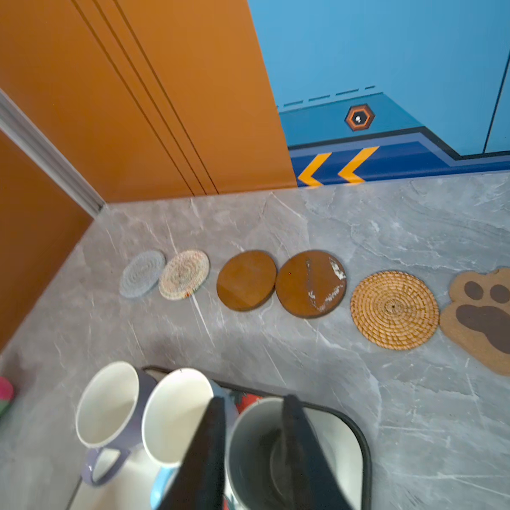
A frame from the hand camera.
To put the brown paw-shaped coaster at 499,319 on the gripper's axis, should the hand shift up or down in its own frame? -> In the tool frame, pointing straight at the brown paw-shaped coaster at 499,319 requires the gripper to move down.
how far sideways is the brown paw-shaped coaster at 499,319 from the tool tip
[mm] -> Roughly 284 millimetres to the right for the brown paw-shaped coaster at 499,319.
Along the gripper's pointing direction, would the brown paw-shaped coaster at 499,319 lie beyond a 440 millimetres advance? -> No
